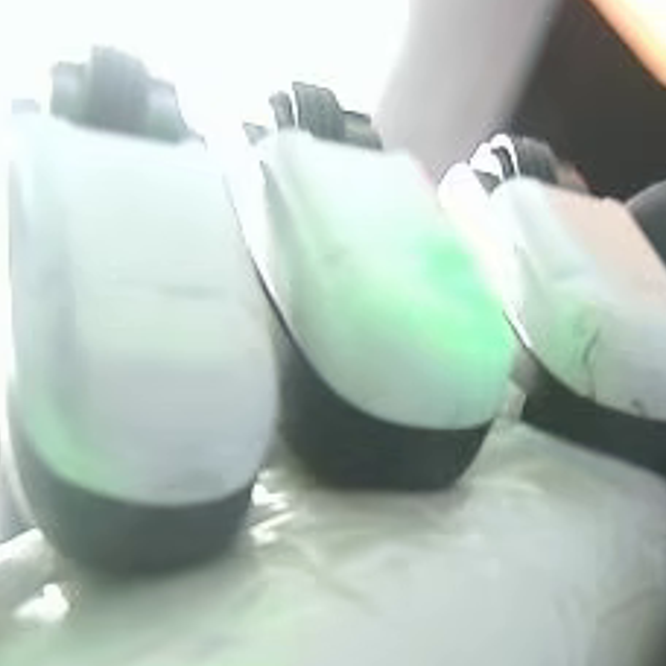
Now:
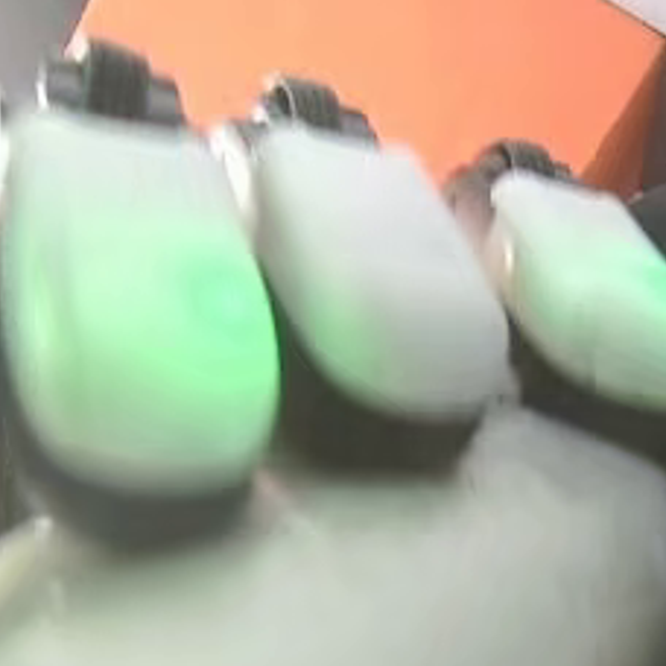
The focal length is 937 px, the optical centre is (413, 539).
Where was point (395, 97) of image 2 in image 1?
out of view
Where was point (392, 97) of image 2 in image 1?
out of view
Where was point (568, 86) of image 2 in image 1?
out of view
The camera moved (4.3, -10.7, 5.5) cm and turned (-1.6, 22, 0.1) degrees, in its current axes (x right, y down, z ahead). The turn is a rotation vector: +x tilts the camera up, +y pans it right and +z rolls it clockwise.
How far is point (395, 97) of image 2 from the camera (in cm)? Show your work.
Same point in image 1: out of view, so can't triangulate
Depth by eye ≈ 16.5 cm
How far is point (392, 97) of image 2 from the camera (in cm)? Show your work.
Same point in image 1: out of view, so can't triangulate
Depth by eye ≈ 16.5 cm
